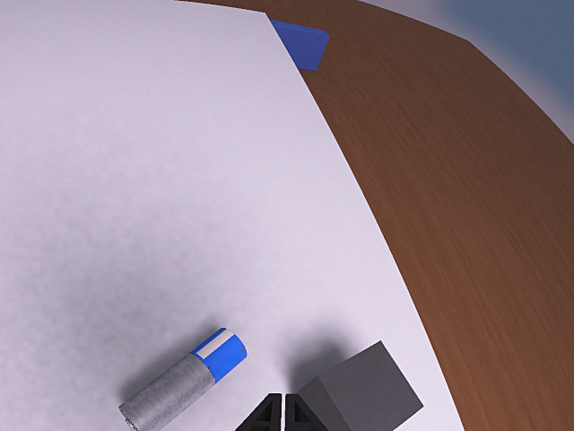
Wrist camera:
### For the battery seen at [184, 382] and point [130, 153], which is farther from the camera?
Point [130, 153].

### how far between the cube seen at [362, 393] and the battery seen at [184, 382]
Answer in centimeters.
8.4 cm.

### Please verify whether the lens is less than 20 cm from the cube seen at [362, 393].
Yes.

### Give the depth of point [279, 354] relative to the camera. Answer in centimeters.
21.1 cm.

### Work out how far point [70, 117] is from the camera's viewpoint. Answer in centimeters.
28.4 cm.

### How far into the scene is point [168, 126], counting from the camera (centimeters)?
31.2 cm.

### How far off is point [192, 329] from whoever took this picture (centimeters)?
20.4 cm.

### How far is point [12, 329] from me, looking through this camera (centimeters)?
16.5 cm.

